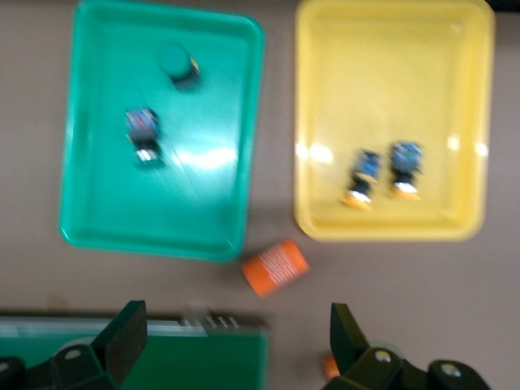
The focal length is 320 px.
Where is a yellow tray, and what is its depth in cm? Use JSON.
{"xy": [391, 71], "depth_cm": 45.2}
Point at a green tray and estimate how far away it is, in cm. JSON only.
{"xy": [181, 209], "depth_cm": 45.6}
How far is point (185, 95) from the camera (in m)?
0.447
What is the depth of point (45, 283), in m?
0.455
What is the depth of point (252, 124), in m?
0.432
